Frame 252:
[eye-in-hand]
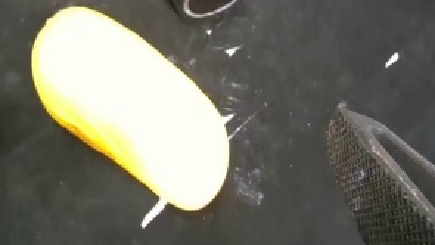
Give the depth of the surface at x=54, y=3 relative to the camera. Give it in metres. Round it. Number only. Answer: 0.26
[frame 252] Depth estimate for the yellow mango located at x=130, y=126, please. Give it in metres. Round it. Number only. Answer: 0.22
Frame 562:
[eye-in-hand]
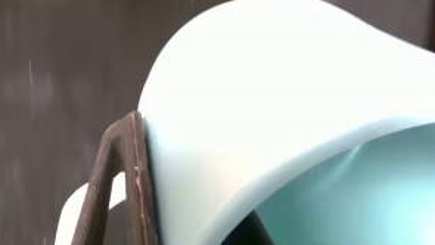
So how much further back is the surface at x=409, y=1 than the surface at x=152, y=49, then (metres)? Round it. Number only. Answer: 0.05
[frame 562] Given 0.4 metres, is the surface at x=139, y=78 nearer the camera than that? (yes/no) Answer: Yes
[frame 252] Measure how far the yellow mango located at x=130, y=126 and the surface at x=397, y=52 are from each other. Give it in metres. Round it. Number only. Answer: 0.23
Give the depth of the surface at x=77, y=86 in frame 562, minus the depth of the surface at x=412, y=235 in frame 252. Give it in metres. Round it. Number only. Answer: 0.16
